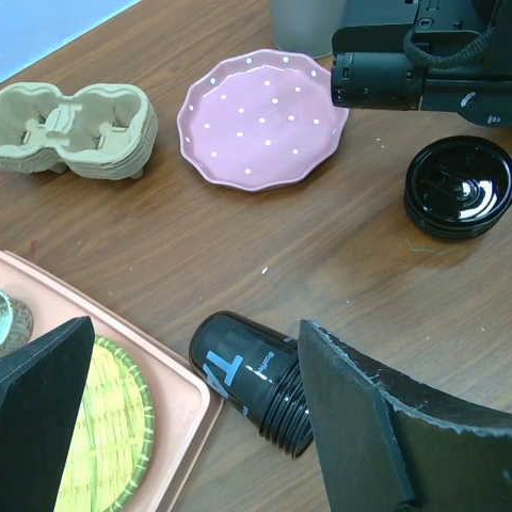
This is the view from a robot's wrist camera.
The jaws are nearer to one of the black cup seen at 248,376 and the loose black lid seen at 461,187, namely the black cup.
To grasp the salmon tray seen at 51,280, the jaws have to slide left.
